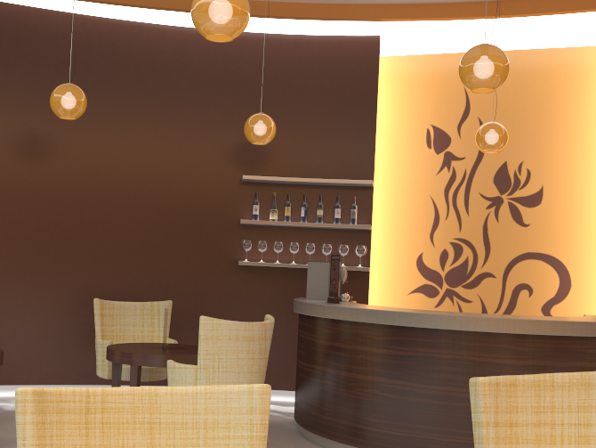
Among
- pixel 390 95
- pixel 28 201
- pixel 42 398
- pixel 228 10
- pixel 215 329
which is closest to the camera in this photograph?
pixel 42 398

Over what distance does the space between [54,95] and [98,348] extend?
2147 millimetres

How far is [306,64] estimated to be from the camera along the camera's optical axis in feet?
27.2

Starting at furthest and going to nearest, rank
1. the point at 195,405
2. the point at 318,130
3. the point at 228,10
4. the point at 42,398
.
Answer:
the point at 318,130
the point at 228,10
the point at 195,405
the point at 42,398

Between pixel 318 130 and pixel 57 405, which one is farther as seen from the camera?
pixel 318 130

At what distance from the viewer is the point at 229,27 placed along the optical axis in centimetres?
391

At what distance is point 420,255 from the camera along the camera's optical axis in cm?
878

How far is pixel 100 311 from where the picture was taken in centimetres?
688

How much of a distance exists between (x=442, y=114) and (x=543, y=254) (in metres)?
1.85

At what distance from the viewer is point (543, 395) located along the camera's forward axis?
3137mm

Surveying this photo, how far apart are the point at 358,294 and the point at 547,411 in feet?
16.5

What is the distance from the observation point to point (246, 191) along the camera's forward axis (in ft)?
26.9

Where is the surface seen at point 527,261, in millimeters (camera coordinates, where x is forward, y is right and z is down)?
(8464, 2395, 397)

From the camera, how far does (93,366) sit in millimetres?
7741

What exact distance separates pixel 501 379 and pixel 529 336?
248 centimetres

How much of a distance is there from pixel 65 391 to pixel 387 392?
3767 mm

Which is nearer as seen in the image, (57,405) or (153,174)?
(57,405)

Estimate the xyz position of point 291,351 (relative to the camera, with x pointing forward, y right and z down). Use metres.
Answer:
(8.14, -0.07, 1.32)

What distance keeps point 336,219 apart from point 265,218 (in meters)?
0.74

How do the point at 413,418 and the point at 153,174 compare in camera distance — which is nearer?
the point at 413,418

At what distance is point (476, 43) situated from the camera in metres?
8.72

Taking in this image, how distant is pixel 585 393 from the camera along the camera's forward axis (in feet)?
10.3

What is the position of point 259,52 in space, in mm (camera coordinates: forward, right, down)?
(8286, -408, -1777)
